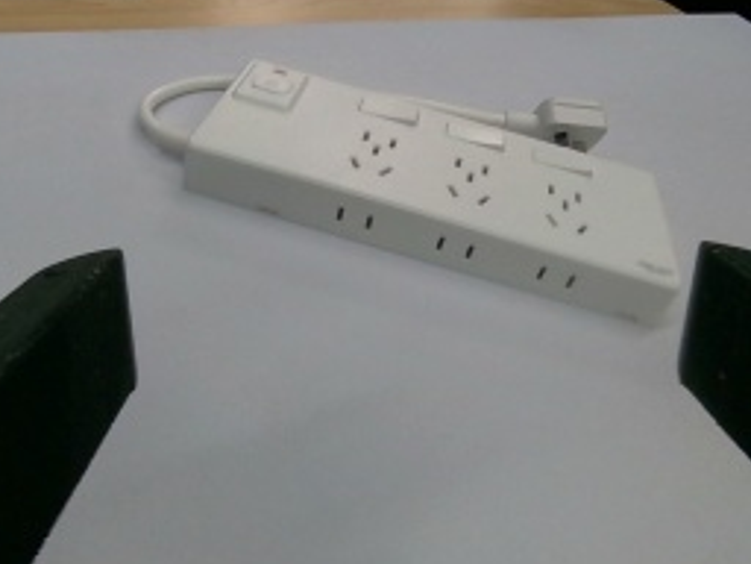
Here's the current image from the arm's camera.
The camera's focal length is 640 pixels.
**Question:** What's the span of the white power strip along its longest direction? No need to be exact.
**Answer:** 21 cm.

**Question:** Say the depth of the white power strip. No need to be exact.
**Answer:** 28 cm.

